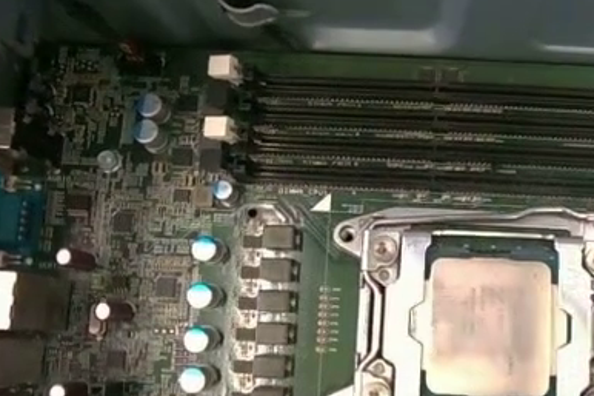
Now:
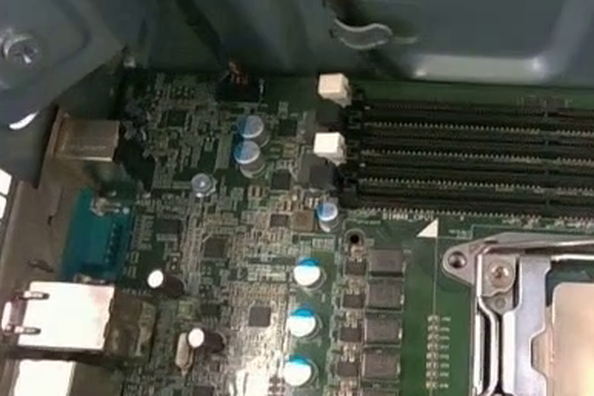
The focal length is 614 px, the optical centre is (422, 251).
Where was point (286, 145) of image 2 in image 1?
[188, 121]
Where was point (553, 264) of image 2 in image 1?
[435, 239]
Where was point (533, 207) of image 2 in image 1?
[421, 182]
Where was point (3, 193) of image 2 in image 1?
out of view
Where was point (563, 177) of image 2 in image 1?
[451, 153]
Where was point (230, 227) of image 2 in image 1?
[136, 202]
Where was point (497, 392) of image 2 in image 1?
[378, 357]
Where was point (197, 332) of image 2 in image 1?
[103, 305]
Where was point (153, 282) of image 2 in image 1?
[61, 260]
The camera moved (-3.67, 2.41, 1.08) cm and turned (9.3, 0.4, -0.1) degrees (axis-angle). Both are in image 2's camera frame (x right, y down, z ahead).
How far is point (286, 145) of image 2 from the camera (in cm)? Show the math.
Same point in image 1: (188, 121)
Lens distortion: small
With the camera's turn undone = (188, 121) rotated by (-9.3, -0.4, 0.1) degrees = (188, 222)
Parallax in x = 188 - 286 = -98 px
Pixels from centre = 188 - 422 = -234 px
Depth = (focal length · move right - pixels from centre · move ahead) / parallax = (614 · (-3.67) - (-234) · 1.08) / (-98) = (-2253.38 - (-252.72)) / (-98) = -2000.66 / (-98) = 20.4 cm
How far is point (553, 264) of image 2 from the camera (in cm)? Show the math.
Same point in image 1: (435, 239)
Lens distortion: small
With the camera's turn undone = (435, 239) rotated by (-9.3, -0.4, 0.1) degrees = (431, 339)
Parallax in x = 431 - 553 = -122 px
Pixels from centre = 431 - 422 = 9 px
Depth = (focal length · move right - pixels from centre · move ahead) / parallax = (614 · (-3.67) - 9 · 1.08) / (-122) = (-2253.38 - 9.72) / (-122) = -2263.1 / (-122) = 18.6 cm
